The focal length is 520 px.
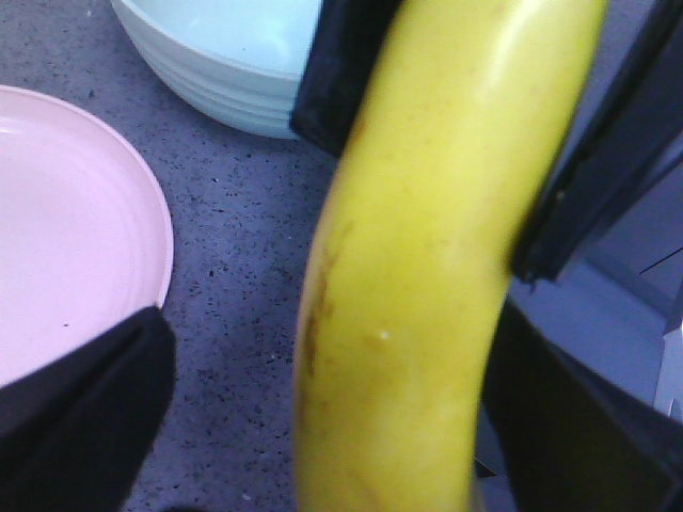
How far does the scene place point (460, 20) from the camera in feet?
0.260

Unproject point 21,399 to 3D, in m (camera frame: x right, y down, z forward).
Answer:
(-0.046, 0.024, 0.076)

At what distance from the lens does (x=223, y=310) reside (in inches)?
10.54

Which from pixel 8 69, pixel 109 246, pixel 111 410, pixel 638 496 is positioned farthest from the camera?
pixel 8 69

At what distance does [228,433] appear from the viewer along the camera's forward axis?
0.241m

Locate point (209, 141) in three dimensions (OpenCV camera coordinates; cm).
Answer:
(-8.0, -5.5, 31.5)

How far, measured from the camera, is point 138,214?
0.270 meters

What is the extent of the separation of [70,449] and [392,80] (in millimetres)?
76

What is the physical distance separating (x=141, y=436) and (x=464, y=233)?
2.92 inches

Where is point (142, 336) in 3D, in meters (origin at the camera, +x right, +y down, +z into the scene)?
(-0.040, 0.021, 0.104)

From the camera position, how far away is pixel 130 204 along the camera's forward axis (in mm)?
273

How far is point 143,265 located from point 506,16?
0.226 meters

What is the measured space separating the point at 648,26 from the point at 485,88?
0.080ft

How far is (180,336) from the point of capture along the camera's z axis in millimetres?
257

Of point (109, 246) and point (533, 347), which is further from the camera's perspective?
point (109, 246)

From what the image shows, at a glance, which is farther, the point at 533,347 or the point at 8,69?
the point at 8,69

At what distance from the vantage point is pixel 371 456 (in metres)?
0.086

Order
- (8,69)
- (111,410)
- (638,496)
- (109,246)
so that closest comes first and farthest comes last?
(638,496)
(111,410)
(109,246)
(8,69)

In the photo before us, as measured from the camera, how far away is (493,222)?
0.265 ft

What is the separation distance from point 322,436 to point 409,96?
58 mm

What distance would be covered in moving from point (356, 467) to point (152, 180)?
0.214 m

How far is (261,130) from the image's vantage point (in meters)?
0.268
